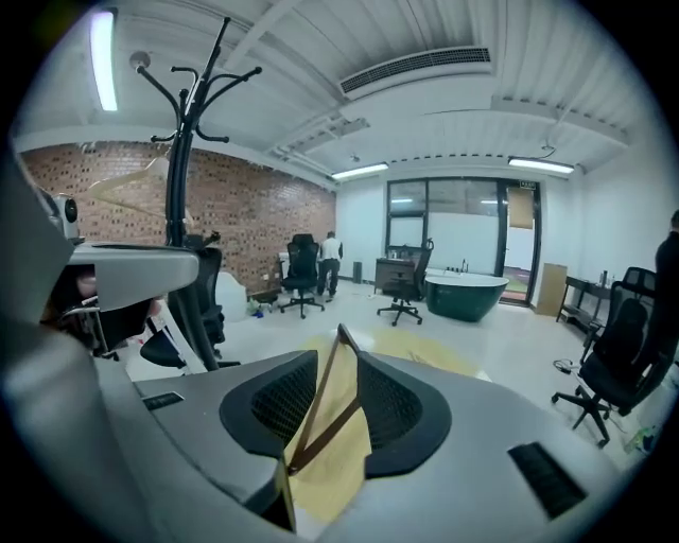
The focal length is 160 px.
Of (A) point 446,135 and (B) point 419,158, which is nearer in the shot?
(A) point 446,135

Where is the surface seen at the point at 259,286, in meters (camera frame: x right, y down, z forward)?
(-1.816, 0.453, 3.433)

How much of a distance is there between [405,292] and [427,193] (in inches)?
126.32

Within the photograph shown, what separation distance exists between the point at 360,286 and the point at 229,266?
340.9 centimetres

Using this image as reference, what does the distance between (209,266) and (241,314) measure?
159.9 centimetres

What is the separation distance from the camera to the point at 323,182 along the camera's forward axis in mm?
4642

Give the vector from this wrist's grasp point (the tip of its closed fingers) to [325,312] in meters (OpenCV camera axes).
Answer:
(-0.263, 0.814, 2.897)

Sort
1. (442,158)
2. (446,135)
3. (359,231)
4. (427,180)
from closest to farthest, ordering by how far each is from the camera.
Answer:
(446,135), (442,158), (427,180), (359,231)

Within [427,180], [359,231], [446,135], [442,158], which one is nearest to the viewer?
[446,135]

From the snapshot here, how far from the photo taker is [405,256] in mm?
4509

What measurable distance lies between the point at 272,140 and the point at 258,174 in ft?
2.590

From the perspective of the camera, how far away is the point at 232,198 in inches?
106.74

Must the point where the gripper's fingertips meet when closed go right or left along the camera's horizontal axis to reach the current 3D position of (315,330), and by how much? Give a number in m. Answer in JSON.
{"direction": "left", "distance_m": 0.357}

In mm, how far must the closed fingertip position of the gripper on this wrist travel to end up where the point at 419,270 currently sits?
2632

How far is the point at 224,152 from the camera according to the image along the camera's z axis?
92.85 inches

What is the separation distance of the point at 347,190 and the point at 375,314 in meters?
4.144

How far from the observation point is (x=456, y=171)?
3268 mm

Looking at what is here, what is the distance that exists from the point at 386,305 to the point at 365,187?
12.115 feet

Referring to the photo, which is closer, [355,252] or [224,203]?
[224,203]

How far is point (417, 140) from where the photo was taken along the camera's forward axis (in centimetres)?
265.2

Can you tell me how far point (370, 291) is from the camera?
4347mm

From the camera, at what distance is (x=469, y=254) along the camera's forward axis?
11.558 feet

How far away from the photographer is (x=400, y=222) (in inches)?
179.06

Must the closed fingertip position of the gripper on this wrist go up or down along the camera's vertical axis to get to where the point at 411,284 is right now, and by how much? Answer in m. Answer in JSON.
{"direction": "down", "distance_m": 0.240}

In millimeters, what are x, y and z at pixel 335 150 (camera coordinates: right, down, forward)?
(-83, -2759, 3314)

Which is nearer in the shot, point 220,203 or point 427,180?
point 220,203

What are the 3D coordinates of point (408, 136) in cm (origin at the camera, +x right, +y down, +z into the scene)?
(139.4, -262.0, 255.3)
